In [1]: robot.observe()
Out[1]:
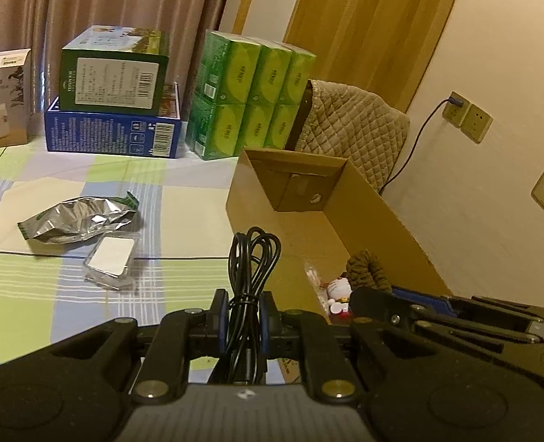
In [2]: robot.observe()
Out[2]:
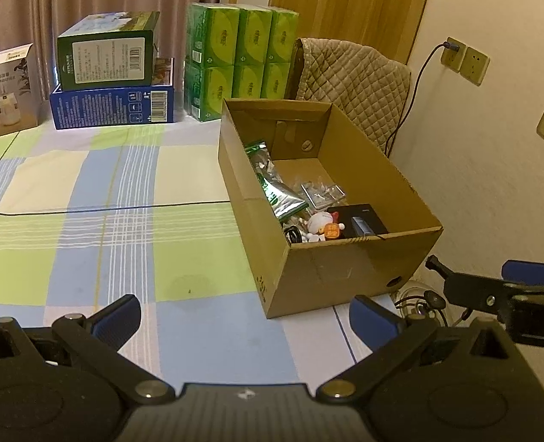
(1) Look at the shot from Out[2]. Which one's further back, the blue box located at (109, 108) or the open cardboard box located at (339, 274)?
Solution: blue box
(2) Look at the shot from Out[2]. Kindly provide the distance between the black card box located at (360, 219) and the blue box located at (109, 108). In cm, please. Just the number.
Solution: 54.6
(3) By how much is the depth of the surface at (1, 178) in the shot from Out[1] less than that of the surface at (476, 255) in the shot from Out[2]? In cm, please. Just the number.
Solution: 33.7
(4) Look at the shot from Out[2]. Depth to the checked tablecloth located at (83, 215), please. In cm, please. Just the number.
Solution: 42.9
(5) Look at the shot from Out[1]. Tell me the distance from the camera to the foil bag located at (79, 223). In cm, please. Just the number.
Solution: 39.6
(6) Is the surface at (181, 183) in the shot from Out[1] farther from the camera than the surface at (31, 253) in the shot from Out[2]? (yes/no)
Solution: yes
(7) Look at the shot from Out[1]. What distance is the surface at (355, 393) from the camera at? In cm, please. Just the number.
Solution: 5.9
